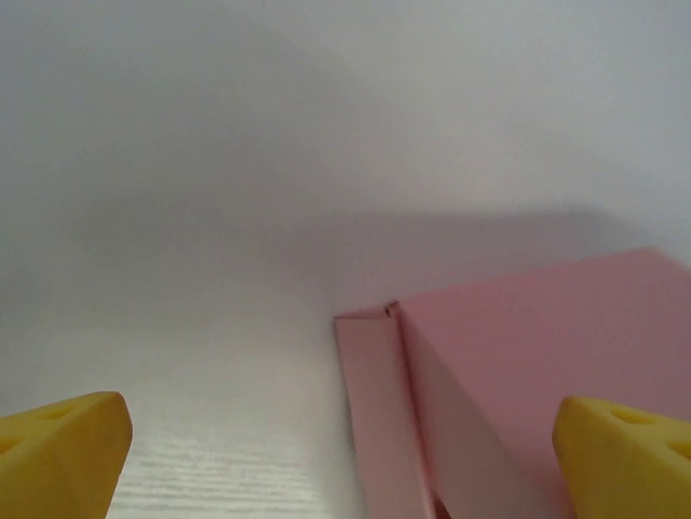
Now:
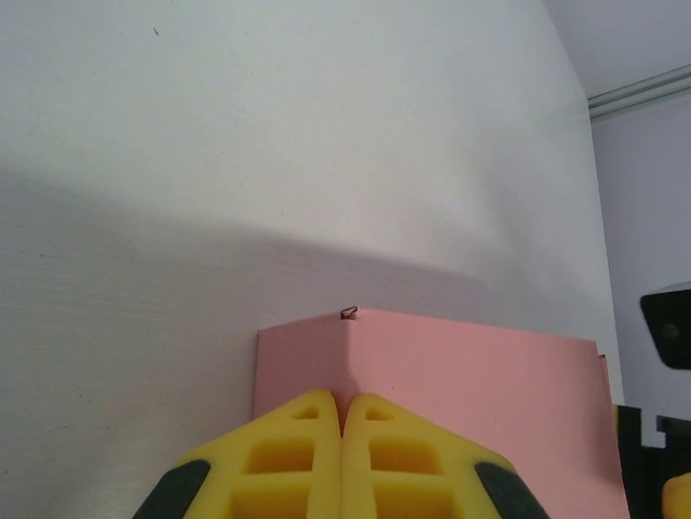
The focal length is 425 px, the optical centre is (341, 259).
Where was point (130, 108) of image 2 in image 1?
[239, 50]
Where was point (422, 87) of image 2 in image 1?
[554, 22]
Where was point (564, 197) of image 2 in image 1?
out of view
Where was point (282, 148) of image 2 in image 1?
[366, 84]
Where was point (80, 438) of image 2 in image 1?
[184, 268]
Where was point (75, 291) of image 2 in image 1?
[190, 175]
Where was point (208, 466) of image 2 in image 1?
on the gripper
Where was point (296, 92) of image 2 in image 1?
[389, 33]
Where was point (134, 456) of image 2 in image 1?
[216, 291]
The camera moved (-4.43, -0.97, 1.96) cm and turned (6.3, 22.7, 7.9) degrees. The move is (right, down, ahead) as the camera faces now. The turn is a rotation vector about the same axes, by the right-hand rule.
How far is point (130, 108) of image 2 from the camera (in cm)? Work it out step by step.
In image 1: (239, 50)
Lens distortion: small
Corrected for the turn = (239, 50) rotated by (-6.3, -22.7, -7.9) degrees = (10, 99)
Shift in x = 10 − 130 = -120 px
Pixels from centre = 10 − 341 = -331 px
Depth = (focal length × move right − pixels from centre × move ahead) ÷ shift = (425 × (-4.43) − (-331) × 1.96) ÷ (-120) = (-1882.75 − (-648.76)) ÷ (-120) = -1233.99 ÷ (-120) = 10.3 cm
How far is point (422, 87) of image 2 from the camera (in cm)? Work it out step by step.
In image 1: (554, 22)
Lens distortion: small
Corrected for the turn = (554, 22) rotated by (-6.3, -22.7, -7.9) degrees = (339, 86)
Shift in x = 339 − 422 = -83 px
Pixels from centre = 339 − 341 = -2 px
Depth = (focal length × move right − pixels from centre × move ahead) ÷ shift = (425 × (-4.43) − (-2) × 1.96) ÷ (-83) = (-1882.75 − (-3.92)) ÷ (-83) = -1878.83 ÷ (-83) = 22.6 cm
